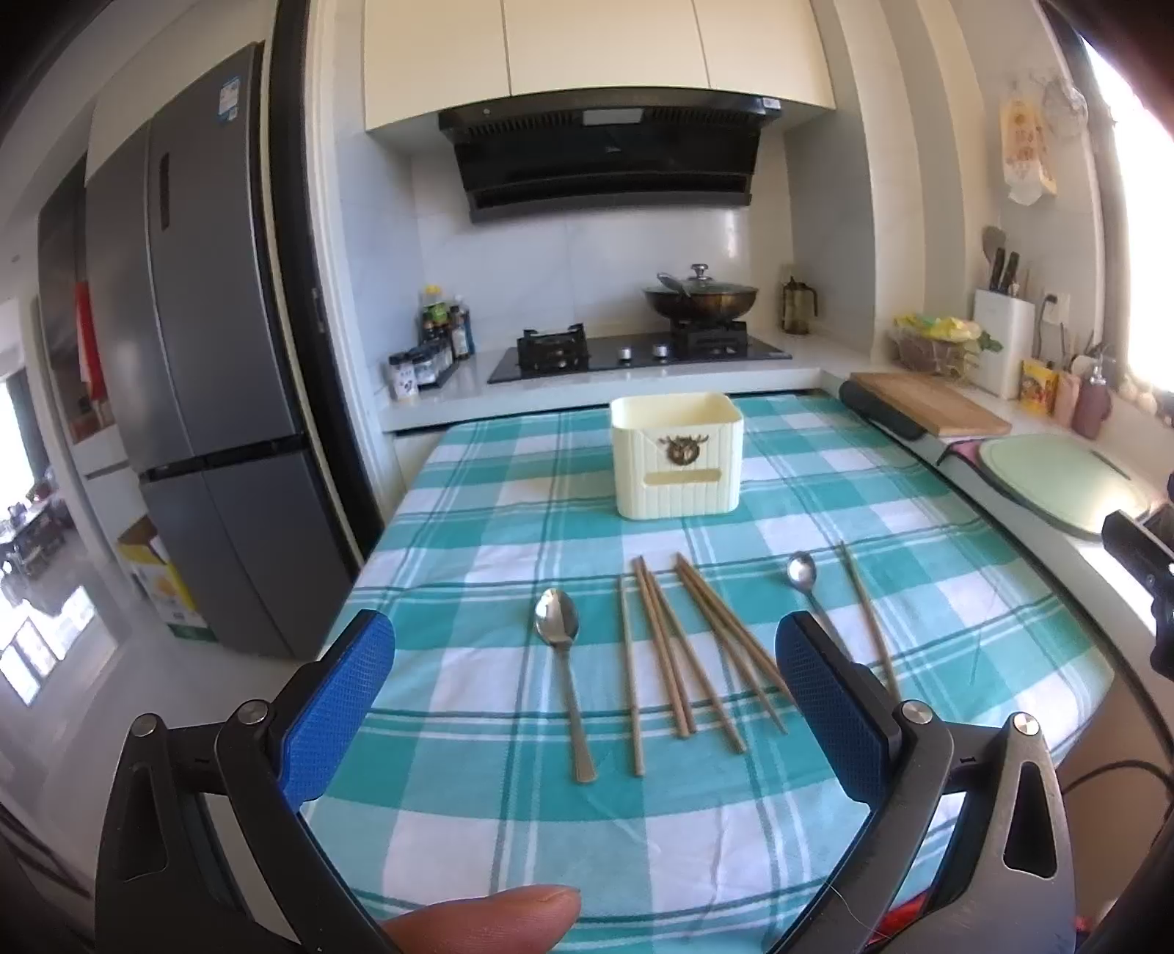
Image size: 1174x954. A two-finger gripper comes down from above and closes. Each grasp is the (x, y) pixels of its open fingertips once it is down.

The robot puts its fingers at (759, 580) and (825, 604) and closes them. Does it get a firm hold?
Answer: No

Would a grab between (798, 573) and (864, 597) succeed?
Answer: No

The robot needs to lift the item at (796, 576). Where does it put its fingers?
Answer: [[777, 570], [824, 580]]

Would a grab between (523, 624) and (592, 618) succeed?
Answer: Yes

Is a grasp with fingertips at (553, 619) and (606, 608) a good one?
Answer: No

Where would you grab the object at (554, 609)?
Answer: [[527, 623], [588, 619]]

